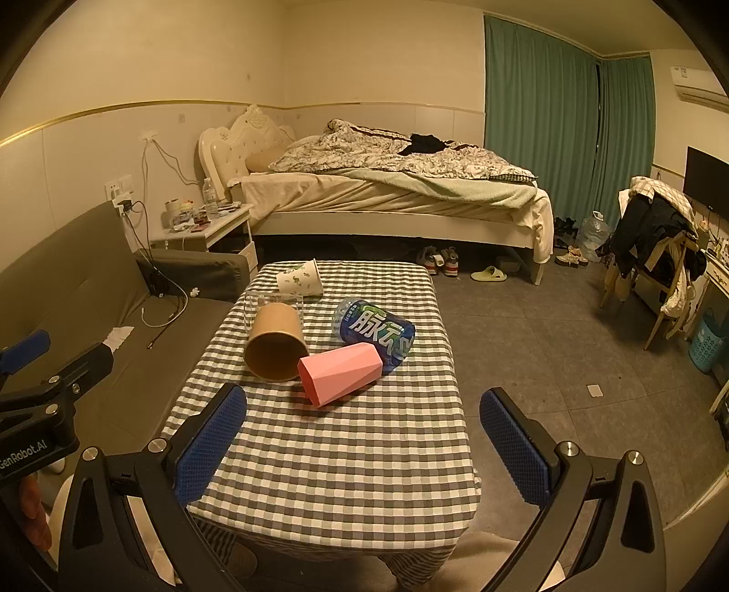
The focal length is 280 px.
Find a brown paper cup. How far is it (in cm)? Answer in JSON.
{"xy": [276, 342], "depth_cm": 41.2}
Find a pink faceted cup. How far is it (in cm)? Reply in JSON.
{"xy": [341, 373], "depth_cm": 32.5}
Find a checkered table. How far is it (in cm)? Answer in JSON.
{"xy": [346, 477], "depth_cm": 26.1}
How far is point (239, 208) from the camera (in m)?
1.353
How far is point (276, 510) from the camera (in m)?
0.223
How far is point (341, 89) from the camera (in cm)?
225.3
